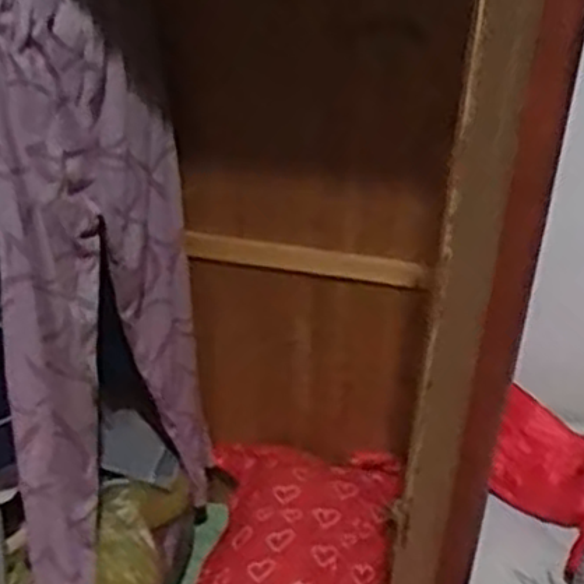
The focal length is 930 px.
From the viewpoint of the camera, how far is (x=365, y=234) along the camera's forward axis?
1474 millimetres

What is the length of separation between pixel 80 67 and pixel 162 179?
27.2 cm

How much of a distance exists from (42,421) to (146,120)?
41.1cm

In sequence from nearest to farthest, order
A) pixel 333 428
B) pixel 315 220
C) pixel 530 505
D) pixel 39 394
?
pixel 39 394 → pixel 530 505 → pixel 315 220 → pixel 333 428

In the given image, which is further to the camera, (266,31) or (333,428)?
(333,428)

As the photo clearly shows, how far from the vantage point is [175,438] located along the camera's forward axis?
5.110 feet

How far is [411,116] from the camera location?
1.39 metres

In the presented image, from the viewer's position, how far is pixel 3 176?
0.97m

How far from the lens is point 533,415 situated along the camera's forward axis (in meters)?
1.27

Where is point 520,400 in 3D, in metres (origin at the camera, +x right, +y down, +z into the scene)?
(0.309, 0.147, 1.256)

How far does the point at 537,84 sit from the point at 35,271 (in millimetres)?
774

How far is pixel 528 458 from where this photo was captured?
4.269 ft

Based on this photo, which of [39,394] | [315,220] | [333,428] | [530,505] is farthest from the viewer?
[333,428]

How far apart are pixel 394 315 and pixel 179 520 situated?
0.50 m

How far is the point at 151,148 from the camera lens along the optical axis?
1.26m

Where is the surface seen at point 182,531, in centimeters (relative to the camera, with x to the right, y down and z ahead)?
(-18.7, 40.9, 158.5)

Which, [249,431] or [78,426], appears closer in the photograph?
[78,426]

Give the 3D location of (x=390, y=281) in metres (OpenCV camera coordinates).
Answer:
(0.160, -0.017, 1.516)

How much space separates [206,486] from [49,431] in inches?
21.43

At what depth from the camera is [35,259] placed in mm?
1033

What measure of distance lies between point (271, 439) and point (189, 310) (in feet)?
1.01

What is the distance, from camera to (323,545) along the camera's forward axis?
1.51 metres

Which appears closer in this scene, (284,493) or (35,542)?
(35,542)
